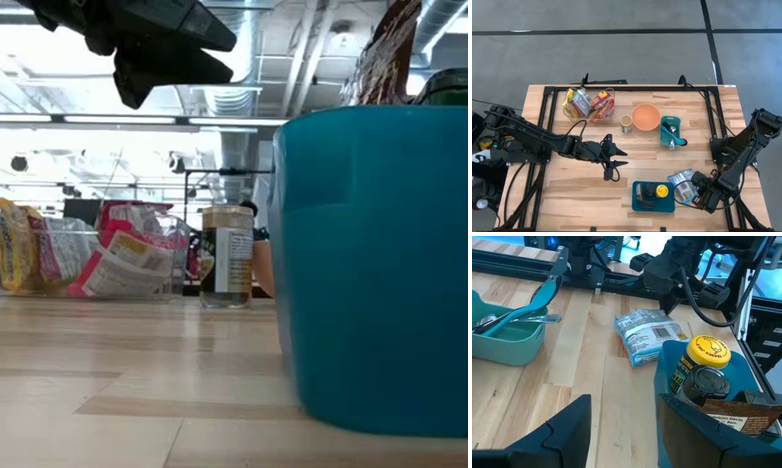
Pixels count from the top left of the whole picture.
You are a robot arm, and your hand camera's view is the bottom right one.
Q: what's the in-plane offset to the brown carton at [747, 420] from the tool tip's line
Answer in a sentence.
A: Shift 0.121 meters to the right and 0.066 meters down.
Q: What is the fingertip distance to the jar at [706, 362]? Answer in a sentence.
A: It measures 0.176 meters.
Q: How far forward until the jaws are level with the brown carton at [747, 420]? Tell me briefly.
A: Approximately 0.086 meters.
